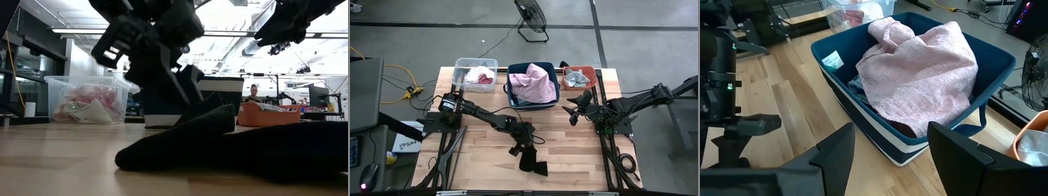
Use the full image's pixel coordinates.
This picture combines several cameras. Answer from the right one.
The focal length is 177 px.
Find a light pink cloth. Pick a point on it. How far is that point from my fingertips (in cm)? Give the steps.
Where the fingertips would meet: at (894, 128), depth ~ 10.9 cm
Light pink cloth: at (918, 71), depth ~ 31.2 cm
Ahead = object depth - fingertip depth = 31.2 - 10.9 = 20.3 cm
Right of the fingertips ~ 6.1 cm
Down from the fingertips ~ -6.7 cm
Straight-line distance = sqrt(ahead**2 + right**2 + down**2) = sqrt(20.3**2 + 6.1**2 + (-6.7)**2) = 22.2 cm
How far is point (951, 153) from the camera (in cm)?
7.8
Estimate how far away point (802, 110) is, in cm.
39.7
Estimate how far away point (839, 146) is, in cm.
7.4
